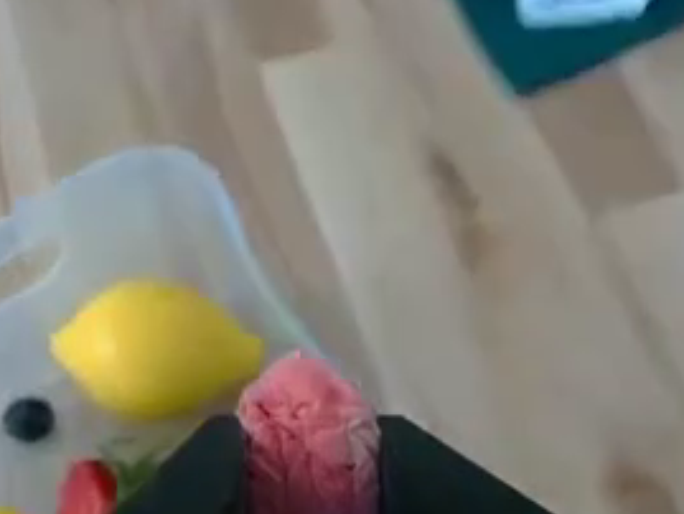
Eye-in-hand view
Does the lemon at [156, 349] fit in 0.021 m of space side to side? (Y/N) N
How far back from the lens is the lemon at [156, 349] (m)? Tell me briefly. Roughly 0.236 m from the viewpoint.
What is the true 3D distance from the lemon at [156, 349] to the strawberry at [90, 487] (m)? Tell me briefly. They're about 0.042 m apart.
